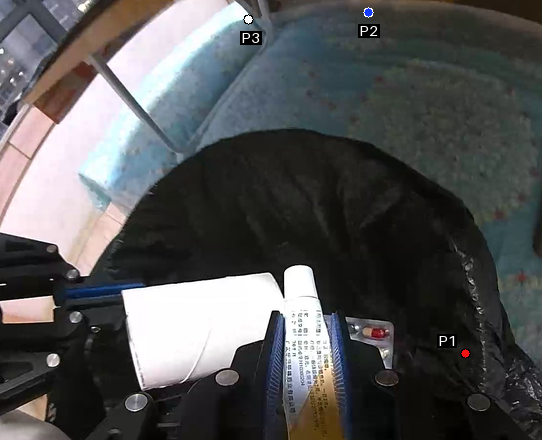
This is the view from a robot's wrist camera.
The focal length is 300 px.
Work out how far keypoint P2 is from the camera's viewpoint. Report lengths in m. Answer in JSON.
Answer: {"value_m": 0.433}
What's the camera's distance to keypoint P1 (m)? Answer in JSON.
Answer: {"value_m": 0.081}
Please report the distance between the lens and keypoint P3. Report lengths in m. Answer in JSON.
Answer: {"value_m": 0.634}
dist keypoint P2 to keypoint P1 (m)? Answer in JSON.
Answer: {"value_m": 0.568}
